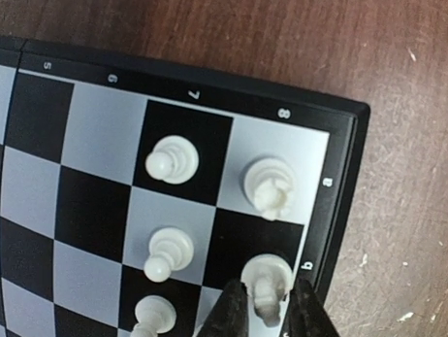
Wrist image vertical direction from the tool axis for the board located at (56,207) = up
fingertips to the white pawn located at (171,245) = left by 1.3 in, up by 0.2 in and forward by 0.6 in
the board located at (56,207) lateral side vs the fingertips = left
